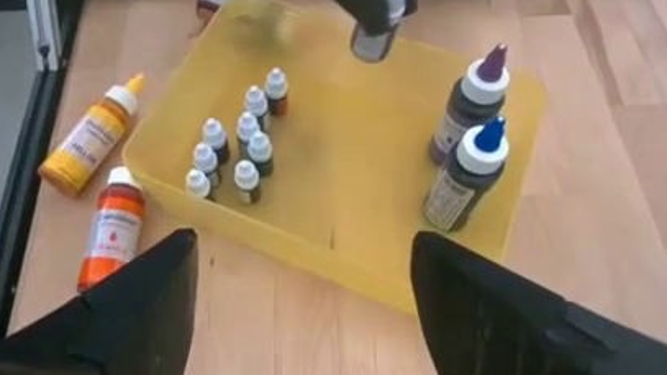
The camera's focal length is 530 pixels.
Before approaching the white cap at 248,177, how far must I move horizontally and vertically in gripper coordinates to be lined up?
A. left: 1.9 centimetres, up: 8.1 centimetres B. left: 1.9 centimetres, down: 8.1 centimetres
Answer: B
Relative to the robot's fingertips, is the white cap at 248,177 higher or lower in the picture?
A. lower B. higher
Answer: B
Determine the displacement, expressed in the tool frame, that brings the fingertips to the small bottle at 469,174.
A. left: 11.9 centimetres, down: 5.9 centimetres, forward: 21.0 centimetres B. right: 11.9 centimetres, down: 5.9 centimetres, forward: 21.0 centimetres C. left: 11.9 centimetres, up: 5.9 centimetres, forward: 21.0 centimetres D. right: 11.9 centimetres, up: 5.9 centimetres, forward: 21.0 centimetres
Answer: B
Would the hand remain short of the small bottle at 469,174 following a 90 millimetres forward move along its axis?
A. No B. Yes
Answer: B
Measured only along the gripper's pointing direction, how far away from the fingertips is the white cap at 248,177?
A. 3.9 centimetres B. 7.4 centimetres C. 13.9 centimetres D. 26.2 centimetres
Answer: D
